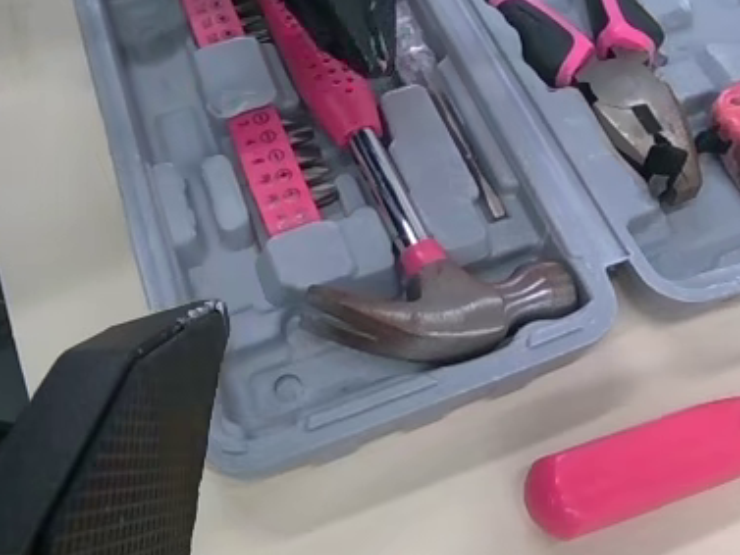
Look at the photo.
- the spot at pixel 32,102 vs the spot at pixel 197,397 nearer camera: The spot at pixel 197,397
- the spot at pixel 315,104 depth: 24.5 centimetres
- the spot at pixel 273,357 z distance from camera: 21.4 centimetres
